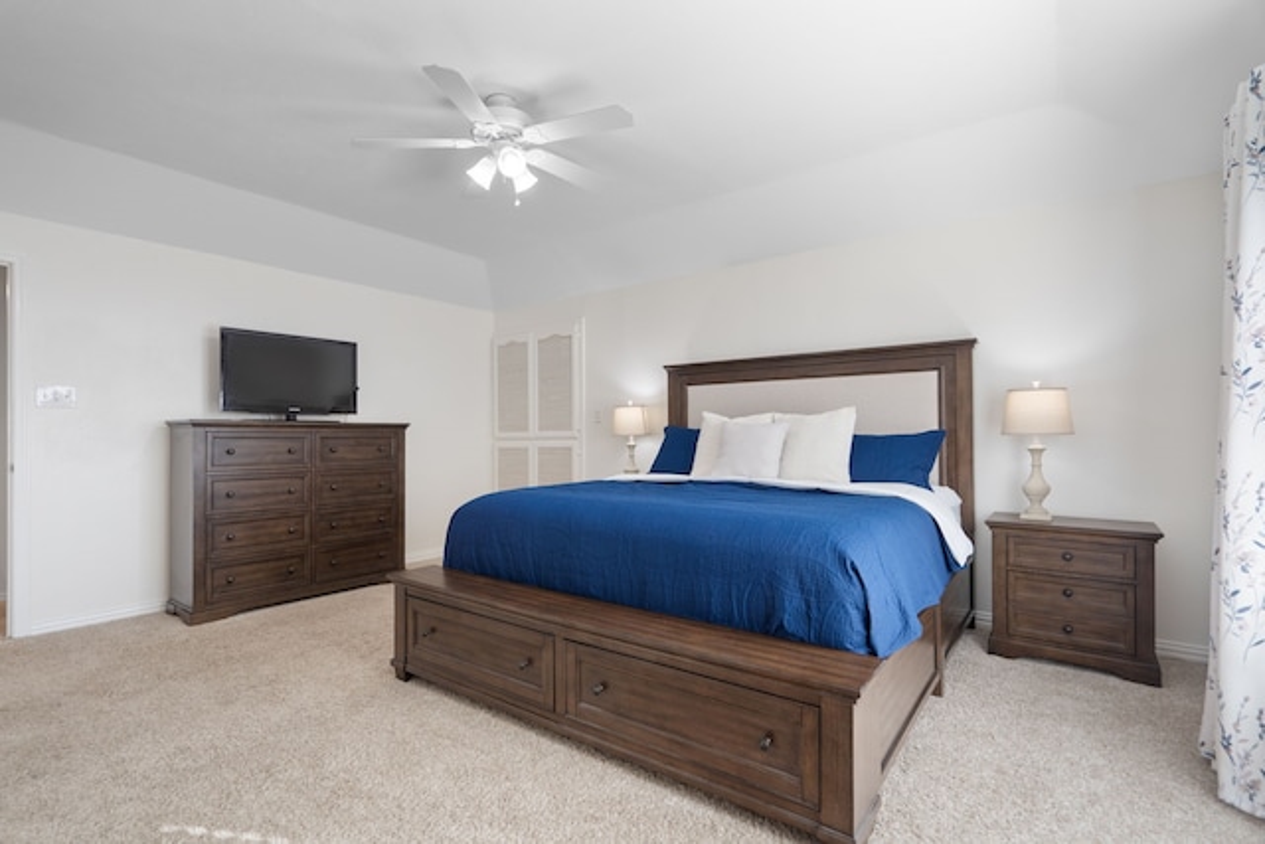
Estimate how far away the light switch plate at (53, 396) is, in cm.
337.1
